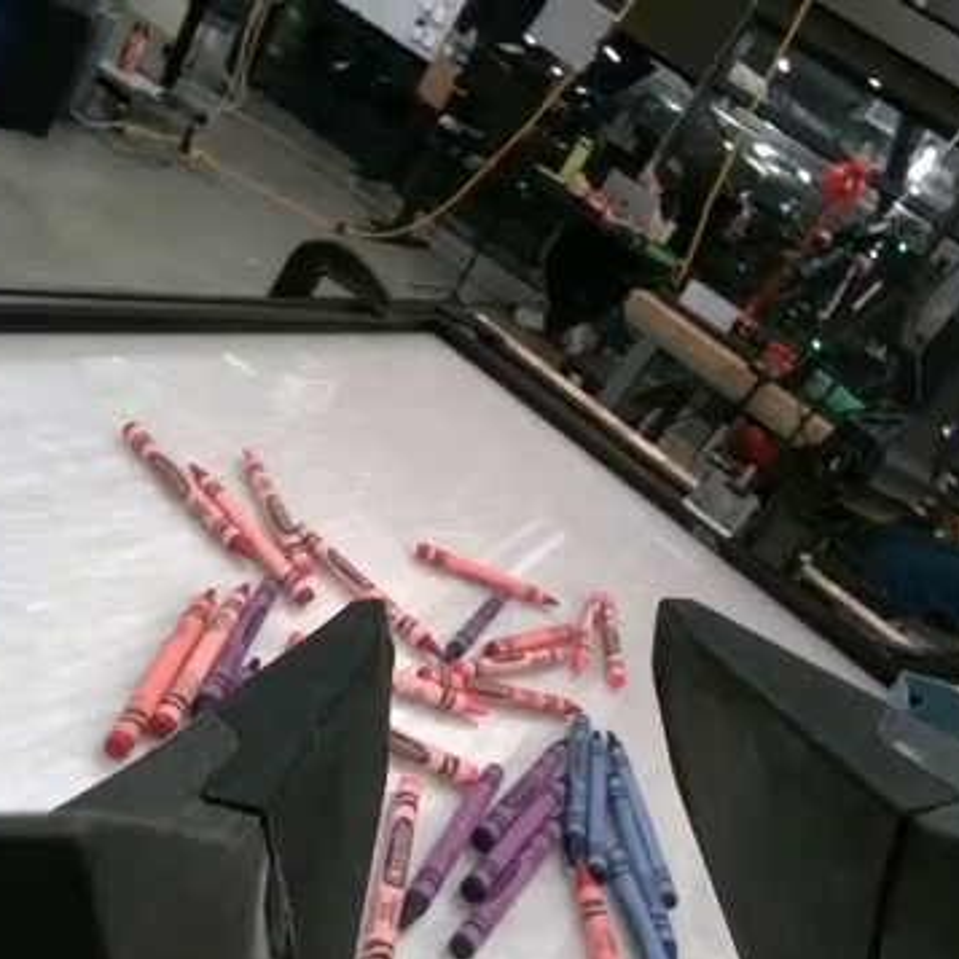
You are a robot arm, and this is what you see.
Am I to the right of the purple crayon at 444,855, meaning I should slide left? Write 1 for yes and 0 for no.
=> 1
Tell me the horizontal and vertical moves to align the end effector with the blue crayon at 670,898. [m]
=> right: 0.069 m, down: 0.183 m
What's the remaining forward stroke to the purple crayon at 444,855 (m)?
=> ~0.124 m
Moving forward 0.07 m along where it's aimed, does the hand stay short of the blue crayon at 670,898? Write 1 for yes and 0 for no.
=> 1
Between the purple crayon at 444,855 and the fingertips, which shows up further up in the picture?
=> the fingertips
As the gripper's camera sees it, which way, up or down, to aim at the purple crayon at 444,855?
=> down
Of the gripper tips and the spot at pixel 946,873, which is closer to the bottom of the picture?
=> the spot at pixel 946,873
